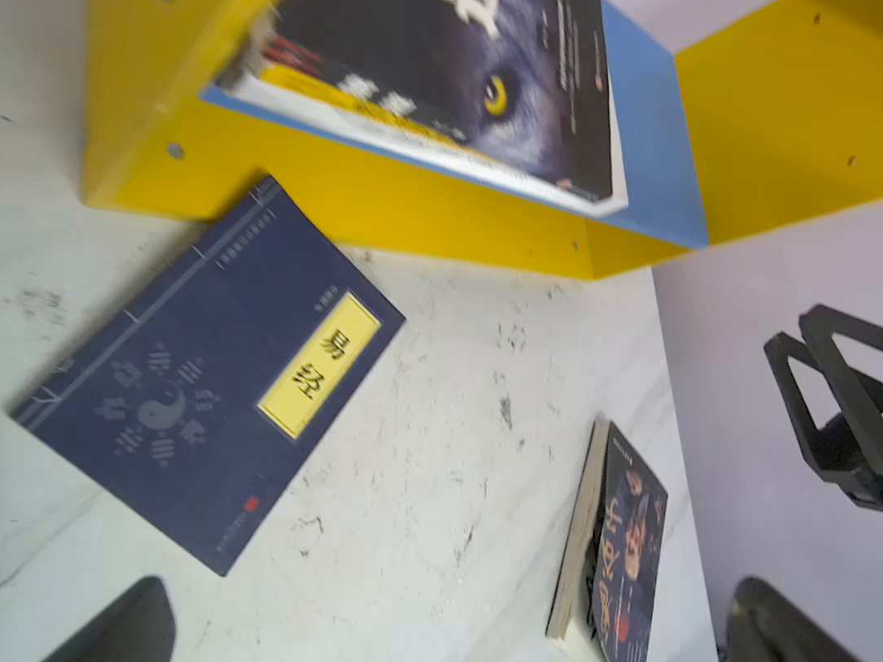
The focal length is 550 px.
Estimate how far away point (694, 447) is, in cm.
79.0
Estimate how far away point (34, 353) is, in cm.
27.4
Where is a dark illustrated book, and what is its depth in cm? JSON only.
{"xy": [604, 602], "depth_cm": 50.8}
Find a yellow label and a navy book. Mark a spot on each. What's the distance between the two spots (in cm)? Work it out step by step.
Yellow label: pixel (298, 394), depth: about 34.8 cm
Navy book: pixel (194, 404), depth: about 31.1 cm
Gap in the image plane: about 4.8 cm
Depth gap = 34.8 - 31.1 = 3.7 cm
Total distance = sqrt(gap in the image plane^2 + depth gap^2) = sqrt(4.8^2 + 3.7^2) = 6.1 cm
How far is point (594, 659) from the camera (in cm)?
51.6
